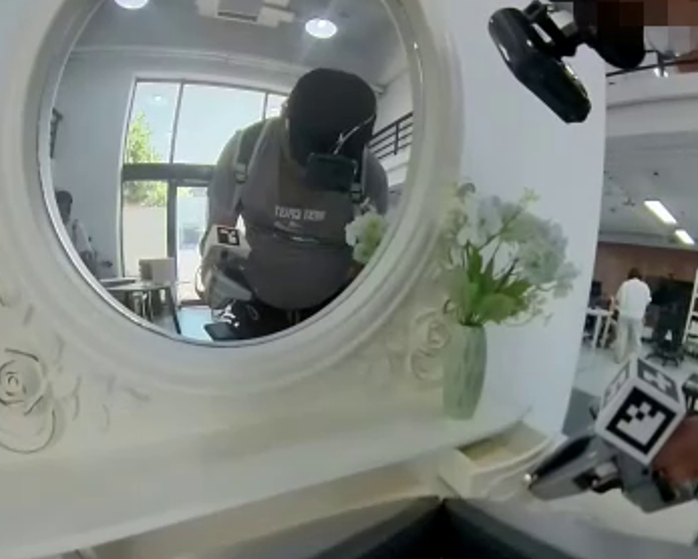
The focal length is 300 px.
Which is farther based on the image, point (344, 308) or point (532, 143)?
point (532, 143)

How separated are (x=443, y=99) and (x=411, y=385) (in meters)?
0.423

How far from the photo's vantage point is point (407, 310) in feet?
1.377

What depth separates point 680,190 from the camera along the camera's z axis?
8.338 ft

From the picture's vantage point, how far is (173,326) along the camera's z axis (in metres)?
0.334

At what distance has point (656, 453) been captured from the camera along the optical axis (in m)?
0.151

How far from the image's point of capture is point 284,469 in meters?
0.279

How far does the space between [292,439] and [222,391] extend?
0.322 feet

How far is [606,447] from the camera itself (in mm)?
191

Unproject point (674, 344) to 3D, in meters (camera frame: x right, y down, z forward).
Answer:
(5.767, 0.858, 3.387)

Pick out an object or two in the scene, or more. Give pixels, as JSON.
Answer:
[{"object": "round framed mirror", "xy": [238, 135]}]

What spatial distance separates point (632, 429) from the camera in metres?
0.166

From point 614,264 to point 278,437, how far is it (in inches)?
249.20

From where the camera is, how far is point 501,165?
0.481 meters

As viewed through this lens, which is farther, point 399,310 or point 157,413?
point 399,310

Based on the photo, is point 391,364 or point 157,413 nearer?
point 157,413

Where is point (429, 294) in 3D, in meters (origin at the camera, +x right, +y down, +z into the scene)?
(0.113, 0.020, 0.424)

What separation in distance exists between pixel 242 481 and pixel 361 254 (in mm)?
297
